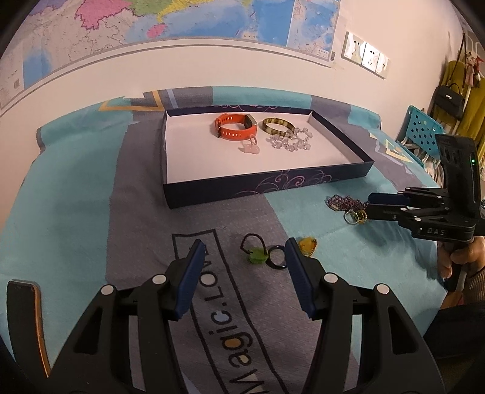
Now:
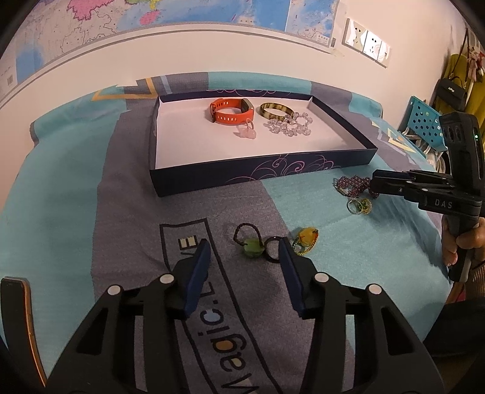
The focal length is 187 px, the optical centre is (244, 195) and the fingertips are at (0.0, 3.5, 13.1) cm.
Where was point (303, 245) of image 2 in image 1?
[303, 253]
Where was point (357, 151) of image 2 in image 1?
[355, 164]
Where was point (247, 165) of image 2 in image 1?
[251, 180]
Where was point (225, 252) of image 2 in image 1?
[232, 260]
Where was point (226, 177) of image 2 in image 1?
[233, 191]
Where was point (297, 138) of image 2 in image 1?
[298, 153]
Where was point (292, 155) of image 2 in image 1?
[293, 171]
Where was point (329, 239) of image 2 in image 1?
[327, 248]
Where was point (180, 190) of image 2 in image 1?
[190, 203]
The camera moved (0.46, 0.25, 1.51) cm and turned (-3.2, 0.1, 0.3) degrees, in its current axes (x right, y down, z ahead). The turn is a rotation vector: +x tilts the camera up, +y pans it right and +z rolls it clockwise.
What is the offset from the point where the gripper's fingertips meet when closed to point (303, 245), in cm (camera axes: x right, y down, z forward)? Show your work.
Match in image 1: (303, 253)
Lens distortion: small
With the camera's turn undone = (303, 253) rotated by (3.2, -0.1, -0.3) degrees = (302, 241)
Disparity in y = 241 - 245 = -4 px, too small to triangulate
Depth by eye ≈ 13.7 cm
Right of the camera ≈ 4.6 cm
Down from the camera ≈ 3.9 cm
From the fingertips = (right, down, depth) - fingertips = (4.6, 3.9, 13.7) - (0.0, 3.5, 13.1) = (4.6, 0.4, 0.6) cm
Would closing now pinch that exact spot? maybe
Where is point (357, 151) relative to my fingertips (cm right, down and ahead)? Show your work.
Match in image 1: (355, 164)
Lens distortion: too large to triangulate
Depth by eye ≈ 20.6 cm
Right of the camera ≈ 14.8 cm
Down from the camera ≈ -5.8 cm
From the fingertips = (right, down, depth) - fingertips = (14.8, -5.8, 20.6) - (0.0, 3.5, 13.1) = (14.8, -9.3, 7.5) cm
Would closing now pinch that exact spot? no
